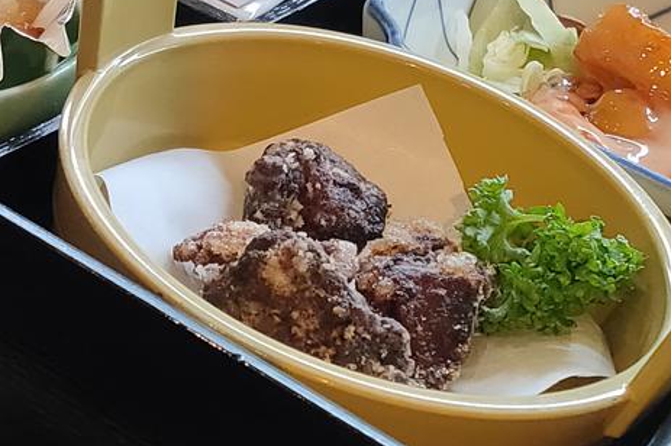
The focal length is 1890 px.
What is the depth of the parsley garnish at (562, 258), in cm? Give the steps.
Edge pixels: (463, 250), (638, 251)
Actual size ≈ 3.5 cm
Apparent size = √((638 − 463)² + (251 − 250)²) = 175 px
Distance from the camera = focal length × actual size ÷ apparent size = 1890 × 3.5 ÷ 175 = 37.8 cm
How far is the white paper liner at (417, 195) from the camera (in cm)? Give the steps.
Edge pixels: (113, 166), (605, 379)
Actual size ≈ 11.5 cm
Apparent size = √((605 − 113)² + (379 − 166)²) = 536 px
Distance from the camera = focal length × actual size ÷ apparent size = 1890 × 11.5 ÷ 536 = 40.6 cm
